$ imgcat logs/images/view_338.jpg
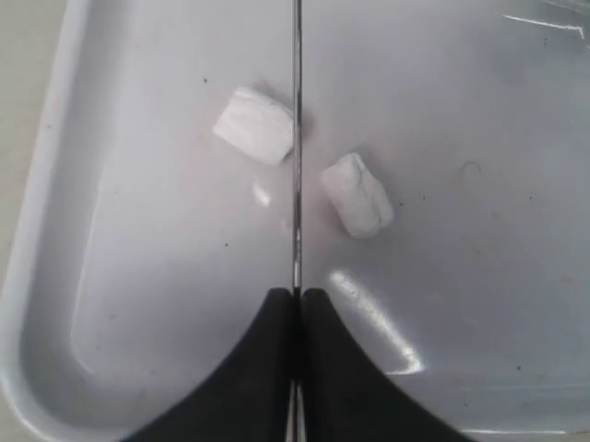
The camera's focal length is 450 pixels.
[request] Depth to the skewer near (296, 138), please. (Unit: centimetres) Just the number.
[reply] 16.4
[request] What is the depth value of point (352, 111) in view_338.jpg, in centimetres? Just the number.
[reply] 17.5
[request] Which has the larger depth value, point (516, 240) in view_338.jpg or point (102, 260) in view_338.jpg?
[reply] point (516, 240) in view_338.jpg
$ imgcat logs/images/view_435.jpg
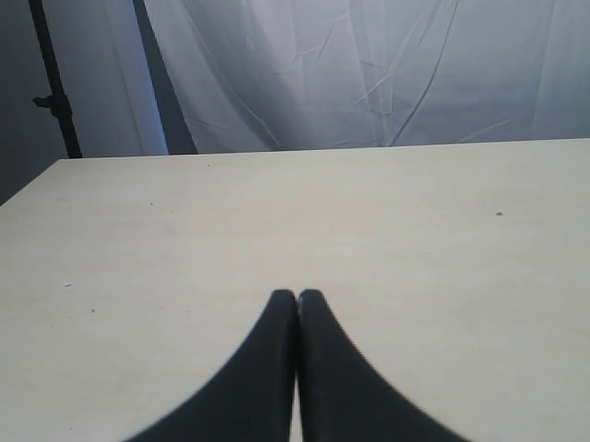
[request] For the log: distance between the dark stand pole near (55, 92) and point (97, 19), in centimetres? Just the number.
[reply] 16.1
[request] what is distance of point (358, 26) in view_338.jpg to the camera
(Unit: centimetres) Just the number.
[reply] 18.5
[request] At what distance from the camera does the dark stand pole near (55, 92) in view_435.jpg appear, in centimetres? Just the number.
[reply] 74.3
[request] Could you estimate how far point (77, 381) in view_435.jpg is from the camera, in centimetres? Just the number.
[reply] 33.5
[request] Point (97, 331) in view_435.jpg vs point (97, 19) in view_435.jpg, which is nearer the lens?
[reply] point (97, 331) in view_435.jpg
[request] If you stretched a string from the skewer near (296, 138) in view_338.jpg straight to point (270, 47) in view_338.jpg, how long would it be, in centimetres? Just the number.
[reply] 3.7
